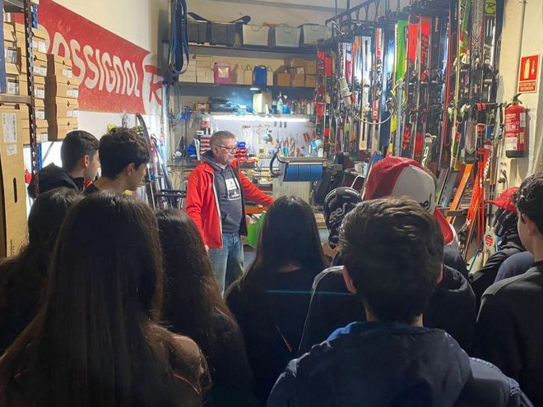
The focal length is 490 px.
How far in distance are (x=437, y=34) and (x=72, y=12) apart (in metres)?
3.19

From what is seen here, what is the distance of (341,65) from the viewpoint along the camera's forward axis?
671cm

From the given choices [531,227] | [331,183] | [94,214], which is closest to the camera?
[94,214]

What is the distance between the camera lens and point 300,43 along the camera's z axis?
309 inches

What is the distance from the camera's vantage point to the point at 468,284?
139 cm

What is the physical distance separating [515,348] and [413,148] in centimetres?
360

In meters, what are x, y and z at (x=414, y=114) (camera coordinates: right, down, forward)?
(1.40, -0.87, 4.76)

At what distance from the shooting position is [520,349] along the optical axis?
1376 millimetres

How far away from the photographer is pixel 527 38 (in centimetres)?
328

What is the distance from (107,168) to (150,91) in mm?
3988

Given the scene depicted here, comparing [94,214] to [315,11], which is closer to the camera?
[94,214]

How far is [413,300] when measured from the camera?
0.90 metres

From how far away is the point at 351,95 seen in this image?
6.41 metres

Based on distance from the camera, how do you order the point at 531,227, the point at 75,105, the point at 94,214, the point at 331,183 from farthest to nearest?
the point at 331,183 → the point at 75,105 → the point at 531,227 → the point at 94,214

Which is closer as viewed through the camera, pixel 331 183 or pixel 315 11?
pixel 331 183

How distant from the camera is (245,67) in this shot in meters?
7.94

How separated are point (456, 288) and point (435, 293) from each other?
0.07 metres

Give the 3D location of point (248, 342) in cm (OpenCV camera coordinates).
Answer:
(-8, 50, 175)

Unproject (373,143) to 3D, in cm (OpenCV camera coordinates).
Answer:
(124, -73, 588)

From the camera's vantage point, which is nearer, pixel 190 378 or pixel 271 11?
pixel 190 378

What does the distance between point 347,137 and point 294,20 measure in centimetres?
286

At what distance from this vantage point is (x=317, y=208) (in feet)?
23.3

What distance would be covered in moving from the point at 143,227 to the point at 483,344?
3.35 ft
